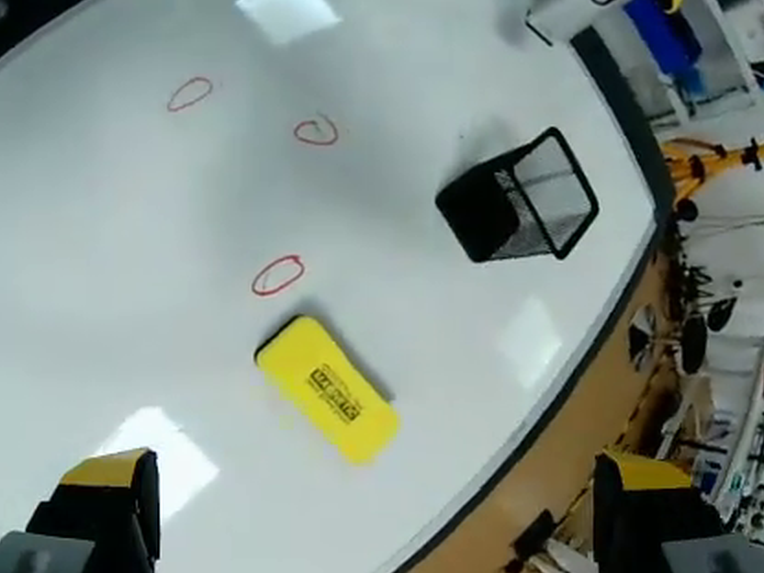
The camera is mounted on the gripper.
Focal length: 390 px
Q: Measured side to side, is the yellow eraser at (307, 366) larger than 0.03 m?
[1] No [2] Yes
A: [2] Yes
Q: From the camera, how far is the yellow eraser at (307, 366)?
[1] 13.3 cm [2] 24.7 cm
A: [2] 24.7 cm
